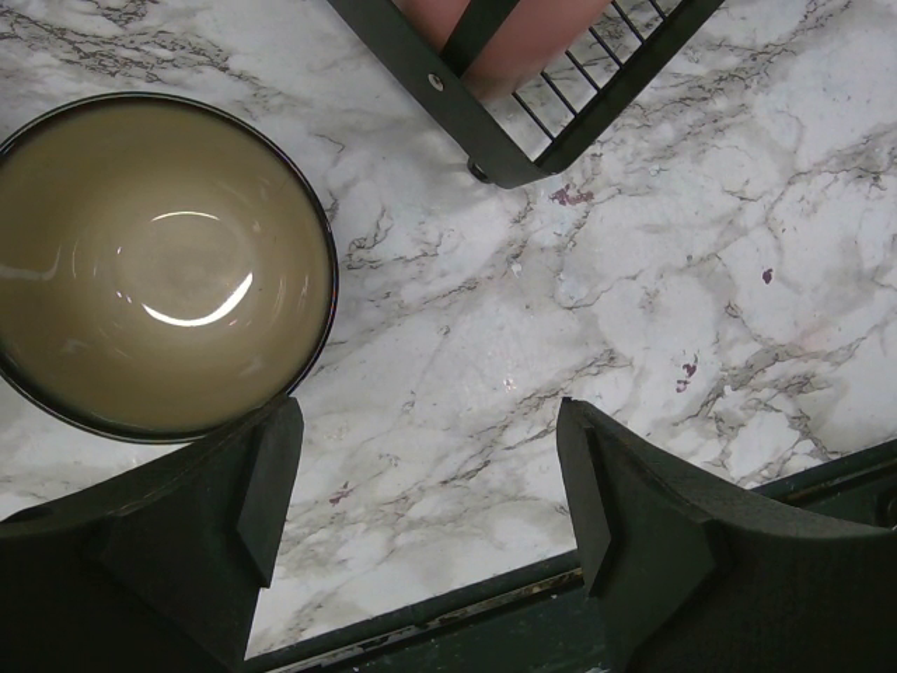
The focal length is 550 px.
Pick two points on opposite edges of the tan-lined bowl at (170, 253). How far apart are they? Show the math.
True size ≈ 12.3 cm
Edge pixels: (168, 96), (168, 440)
Size in the image = 440 - 96 = 344 px
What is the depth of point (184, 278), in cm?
24.6
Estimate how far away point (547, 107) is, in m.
0.29
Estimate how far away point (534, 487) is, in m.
0.32
